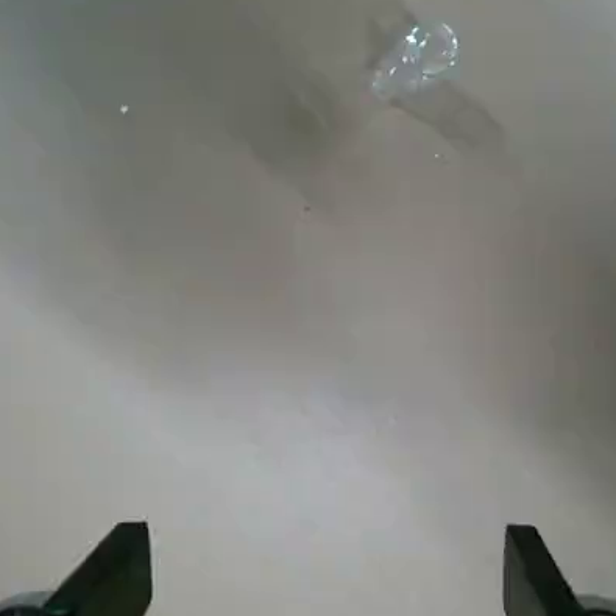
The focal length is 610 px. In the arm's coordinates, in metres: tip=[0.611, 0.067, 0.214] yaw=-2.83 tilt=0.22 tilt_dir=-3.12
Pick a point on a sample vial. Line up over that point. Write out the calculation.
Sample vial: at (415, 60)
Going straight down, the gripper lands at: (281, 357)
Offset right in the picture ≈ 0.082 m
Offset up in the picture ≈ 0.171 m
Picture right, in the arm's axes = (cos(yaw), sin(yaw)) = (cos(-2.83), sin(-2.83)) = (-0.952, -0.307)
Picture up, in the arm's axes = (-sin(yaw), cos(yaw)) = (0.307, -0.952)
Move = offset right × picture right + offset up × picture up = 0.082 × (-0.952, -0.307) + 0.171 × (0.307, -0.952) = (-0.026, -0.188) m
Target = tip + move = (0.611, 0.067) + (-0.026, -0.188) = (0.585, -0.121) m
Length of the move = √((-0.026)² + (-0.188)²) = 0.190 m
Lined up before moving (within 0.02 m)? 0.190 ≥ 0.02, so no
